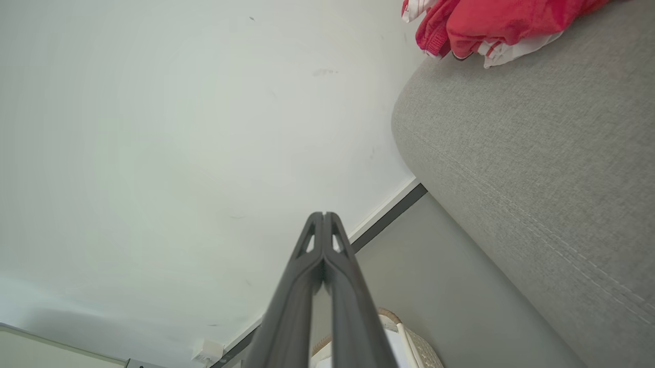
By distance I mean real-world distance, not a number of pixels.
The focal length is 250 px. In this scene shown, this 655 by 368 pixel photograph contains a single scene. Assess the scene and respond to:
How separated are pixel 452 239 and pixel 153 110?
0.721 meters

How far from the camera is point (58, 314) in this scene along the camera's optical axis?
2.638ft

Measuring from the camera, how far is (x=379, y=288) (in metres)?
0.671

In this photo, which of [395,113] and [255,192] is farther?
[255,192]

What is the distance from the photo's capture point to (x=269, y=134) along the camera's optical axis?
0.575m

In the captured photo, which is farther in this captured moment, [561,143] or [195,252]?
[195,252]

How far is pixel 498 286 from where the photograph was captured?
458 millimetres

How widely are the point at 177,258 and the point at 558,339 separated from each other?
0.879 meters

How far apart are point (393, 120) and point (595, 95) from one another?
0.966 ft

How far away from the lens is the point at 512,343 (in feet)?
1.297

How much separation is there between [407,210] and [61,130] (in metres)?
0.861

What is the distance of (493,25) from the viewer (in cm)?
19.9

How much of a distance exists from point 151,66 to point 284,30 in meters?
0.270

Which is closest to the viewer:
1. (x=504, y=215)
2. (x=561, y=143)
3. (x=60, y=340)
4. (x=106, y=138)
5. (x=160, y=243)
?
(x=561, y=143)

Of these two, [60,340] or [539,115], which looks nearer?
[539,115]

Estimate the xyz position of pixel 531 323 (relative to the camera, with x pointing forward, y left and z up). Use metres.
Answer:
(0.390, -0.336, -0.198)

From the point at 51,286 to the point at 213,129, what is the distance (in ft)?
2.528

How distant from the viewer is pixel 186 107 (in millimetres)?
522

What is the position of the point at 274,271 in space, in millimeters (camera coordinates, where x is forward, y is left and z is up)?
(811, 168, -223)

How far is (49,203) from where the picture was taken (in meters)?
0.593

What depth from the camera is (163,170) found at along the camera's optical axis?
0.589 metres

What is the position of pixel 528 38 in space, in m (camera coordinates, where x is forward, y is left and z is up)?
(0.198, -0.170, 0.138)

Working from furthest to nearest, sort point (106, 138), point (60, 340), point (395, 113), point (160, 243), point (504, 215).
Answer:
point (60, 340) > point (160, 243) > point (106, 138) > point (395, 113) > point (504, 215)
